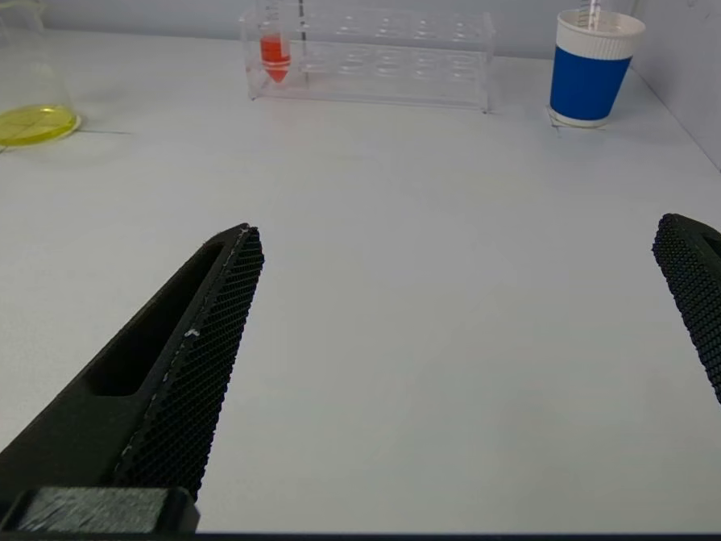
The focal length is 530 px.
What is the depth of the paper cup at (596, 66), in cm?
48.6
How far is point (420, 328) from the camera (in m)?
0.289
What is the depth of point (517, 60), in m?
0.651
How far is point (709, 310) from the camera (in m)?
0.102
